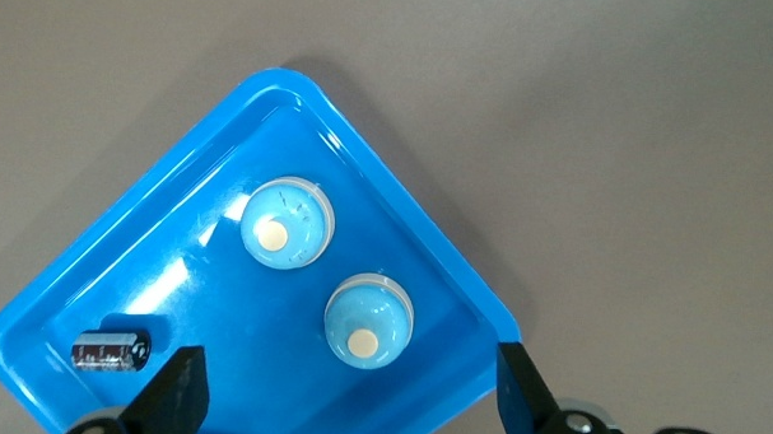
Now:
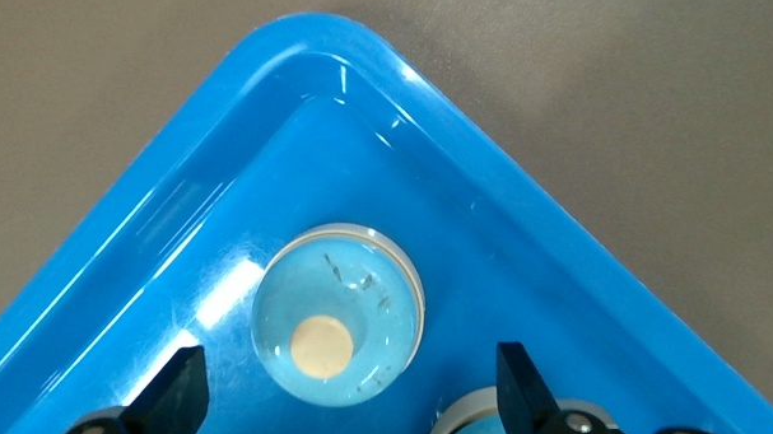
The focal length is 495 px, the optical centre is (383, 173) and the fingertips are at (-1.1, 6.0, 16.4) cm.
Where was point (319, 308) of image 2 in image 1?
[273, 217]
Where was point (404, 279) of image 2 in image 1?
[320, 207]
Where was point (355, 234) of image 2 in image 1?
[298, 183]
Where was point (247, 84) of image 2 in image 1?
[247, 102]
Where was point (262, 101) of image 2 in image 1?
[255, 109]
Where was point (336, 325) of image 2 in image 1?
[281, 226]
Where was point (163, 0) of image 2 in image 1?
[205, 40]
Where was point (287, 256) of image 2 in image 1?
[261, 191]
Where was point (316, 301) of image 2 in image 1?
[272, 214]
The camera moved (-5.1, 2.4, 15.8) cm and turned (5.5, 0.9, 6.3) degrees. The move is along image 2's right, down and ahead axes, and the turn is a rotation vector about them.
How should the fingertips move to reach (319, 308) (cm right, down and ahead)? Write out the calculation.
In image 1: (273, 217)
Lens distortion: small
Without the rotation = (273, 217) rotated by (-5.5, -0.9, -6.3) degrees = (271, 278)
Disparity in x = 271 - 319 = -48 px
Pixels from centre = 271 - 383 = -112 px
Depth = (focal length * move right - pixels from centre * move ahead) / disparity = (495 * (-5.1) - (-112) * 15.8) / (-48) = (-2524.5 - (-1769.6)) / (-48) = -754.9 / (-48) = 15.7 cm
Right of the camera = (x - centre x) * depth / focal length = (319 - 383) * 15.7 / 495 = -2.0 cm
Down from the camera = (y - centre y) * depth / focal length = (308 - 173) * 15.7 / 495 = 4.3 cm
From the fingertips = (right, down, depth) - fingertips = (-2.0, 4.3, 15.7) - (-1.1, 6.0, 16.4) = (-0.9, -1.7, -0.7) cm
Is that point where the fingertips would close? no
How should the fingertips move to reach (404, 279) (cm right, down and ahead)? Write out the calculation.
In image 1: (320, 207)
Lens distortion: small
Without the rotation = (320, 207) rotated by (-5.5, -0.9, -6.3) degrees = (318, 263)
Disparity in x = 318 - 404 = -86 px
Pixels from centre = 318 - 383 = -65 px
Depth = (focal length * move right - pixels from centre * move ahead) / disparity = (495 * (-5.1) - (-65) * 15.8) / (-86) = (-2524.5 - (-1027)) / (-86) = -1497.5 / (-86) = 17.4 cm
Right of the camera = (x - centre x) * depth / focal length = (404 - 383) * 17.4 / 495 = 0.7 cm
Down from the camera = (y - centre y) * depth / focal length = (279 - 173) * 17.4 / 495 = 3.7 cm
From the fingertips = (right, down, depth) - fingertips = (0.7, 3.7, 17.4) - (-1.1, 6.0, 16.4) = (1.8, -2.3, 1.0) cm
Is that point where the fingertips would close? no
